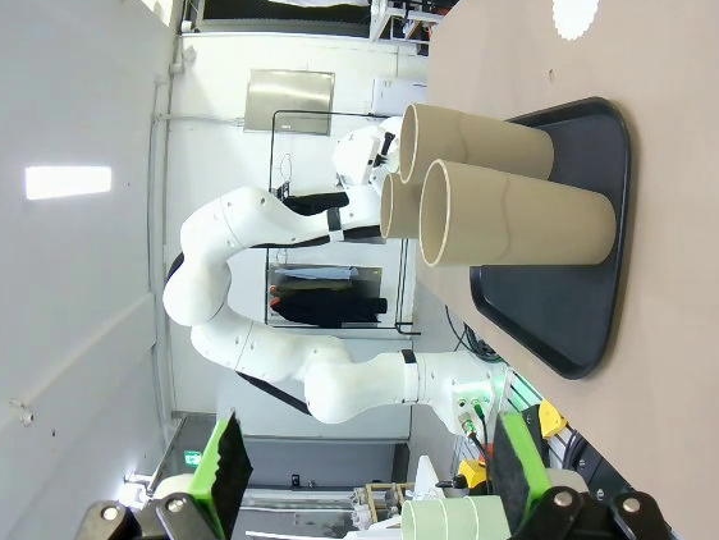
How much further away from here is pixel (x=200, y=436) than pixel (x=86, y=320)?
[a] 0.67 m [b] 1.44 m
b
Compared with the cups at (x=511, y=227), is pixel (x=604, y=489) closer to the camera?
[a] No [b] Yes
a
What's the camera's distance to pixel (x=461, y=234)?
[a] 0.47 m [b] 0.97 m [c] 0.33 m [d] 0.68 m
c
